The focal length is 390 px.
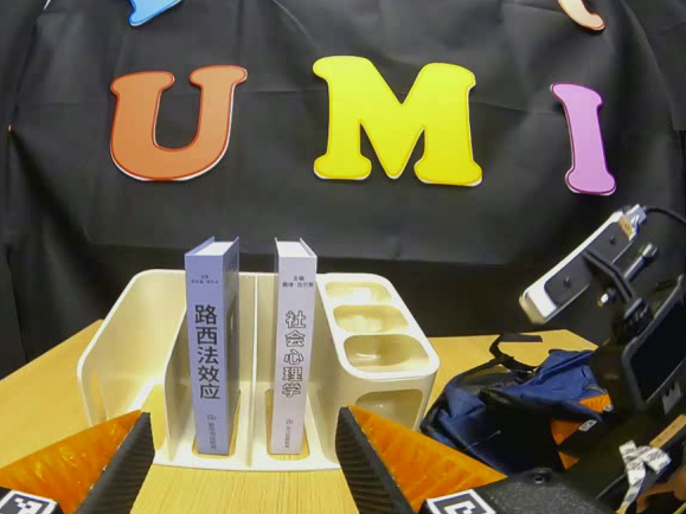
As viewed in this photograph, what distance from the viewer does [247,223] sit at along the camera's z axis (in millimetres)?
680

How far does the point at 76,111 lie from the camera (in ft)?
1.929

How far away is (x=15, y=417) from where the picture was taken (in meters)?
0.258

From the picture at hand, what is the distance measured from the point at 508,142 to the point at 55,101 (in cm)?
97.8

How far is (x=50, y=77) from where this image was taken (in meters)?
0.559

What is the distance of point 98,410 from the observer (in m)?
0.262

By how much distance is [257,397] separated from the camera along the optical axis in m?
0.444

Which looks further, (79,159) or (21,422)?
(79,159)

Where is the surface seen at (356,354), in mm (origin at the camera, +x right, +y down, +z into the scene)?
(16, 110, 366)

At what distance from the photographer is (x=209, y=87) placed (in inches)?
25.33

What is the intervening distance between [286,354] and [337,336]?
0.061m

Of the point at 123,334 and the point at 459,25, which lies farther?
the point at 459,25

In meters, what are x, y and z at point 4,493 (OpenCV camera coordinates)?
(-0.077, 0.069, 0.044)

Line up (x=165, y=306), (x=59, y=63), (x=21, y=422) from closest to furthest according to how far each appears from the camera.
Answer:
(x=21, y=422) < (x=165, y=306) < (x=59, y=63)

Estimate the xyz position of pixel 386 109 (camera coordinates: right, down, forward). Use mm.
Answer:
(100, -323, 684)

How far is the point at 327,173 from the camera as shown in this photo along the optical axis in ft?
2.282

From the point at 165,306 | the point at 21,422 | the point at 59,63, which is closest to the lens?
the point at 21,422

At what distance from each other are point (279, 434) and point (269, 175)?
0.521 metres

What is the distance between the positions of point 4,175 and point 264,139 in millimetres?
593

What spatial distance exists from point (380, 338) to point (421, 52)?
0.661m

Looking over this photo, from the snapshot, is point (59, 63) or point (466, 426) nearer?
point (466, 426)

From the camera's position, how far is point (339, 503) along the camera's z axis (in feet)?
0.857

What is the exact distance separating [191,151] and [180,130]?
0.055m
